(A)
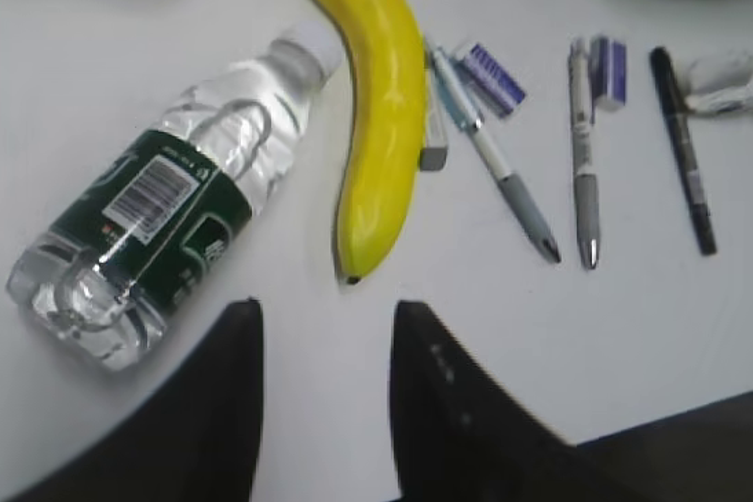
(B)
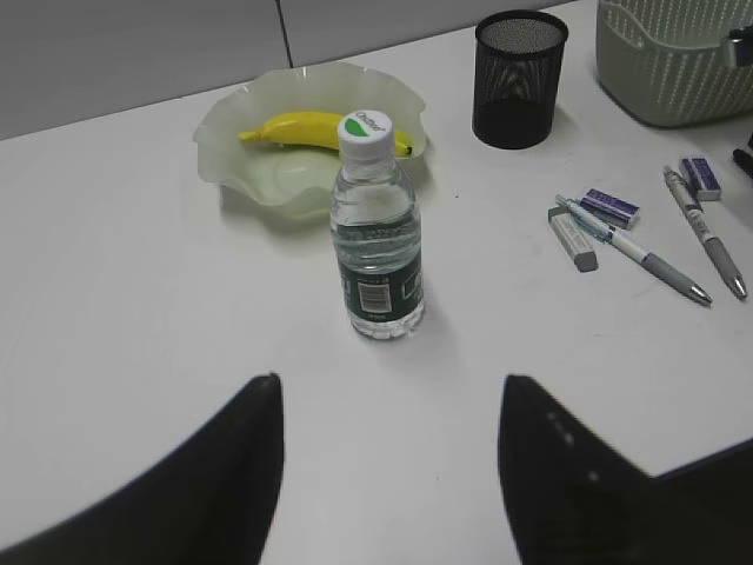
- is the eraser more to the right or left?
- Right.
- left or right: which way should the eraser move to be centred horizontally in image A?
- Left.
